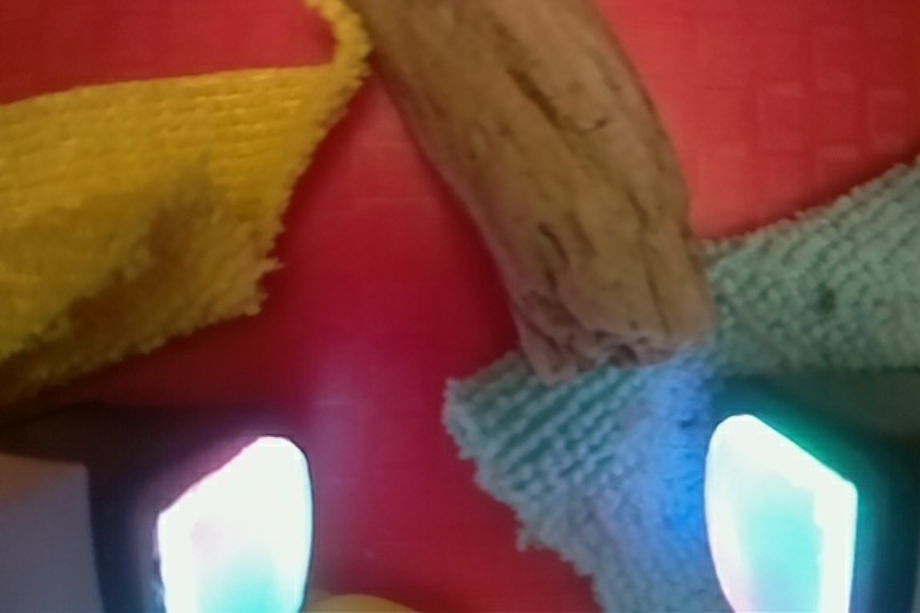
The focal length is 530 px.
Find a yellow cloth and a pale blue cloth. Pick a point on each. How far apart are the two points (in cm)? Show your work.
Yellow cloth: at (136, 205), depth: about 5.9 cm
Pale blue cloth: at (832, 327), depth: about 6.4 cm
Difference in the image plane: about 8.6 cm
Depth difference = 6.4 - 5.9 = 0.5 cm
Distance = sqrt(difference in the image plane^2 + depth difference^2) = sqrt(8.6^2 + 0.5^2) = 8.6 cm
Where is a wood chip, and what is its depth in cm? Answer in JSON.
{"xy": [536, 133], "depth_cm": 5.0}
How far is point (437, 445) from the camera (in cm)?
6.6
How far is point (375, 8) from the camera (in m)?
0.057
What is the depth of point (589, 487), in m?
0.061
